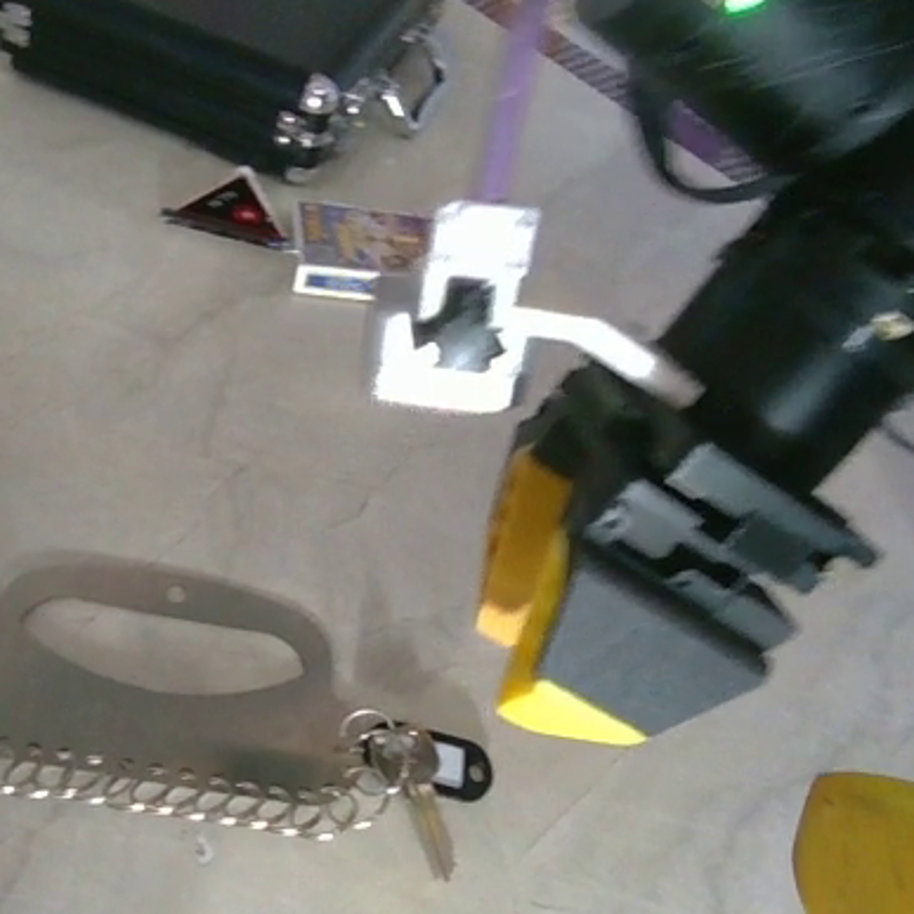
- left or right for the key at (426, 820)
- right
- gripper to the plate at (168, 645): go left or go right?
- left
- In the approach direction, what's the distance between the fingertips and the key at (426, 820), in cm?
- 16.4 cm
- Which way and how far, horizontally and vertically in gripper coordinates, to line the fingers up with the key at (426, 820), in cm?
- right by 3.6 cm; down by 17.1 cm
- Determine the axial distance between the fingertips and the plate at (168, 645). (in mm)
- 210 mm
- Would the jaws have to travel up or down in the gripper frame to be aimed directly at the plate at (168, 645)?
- down
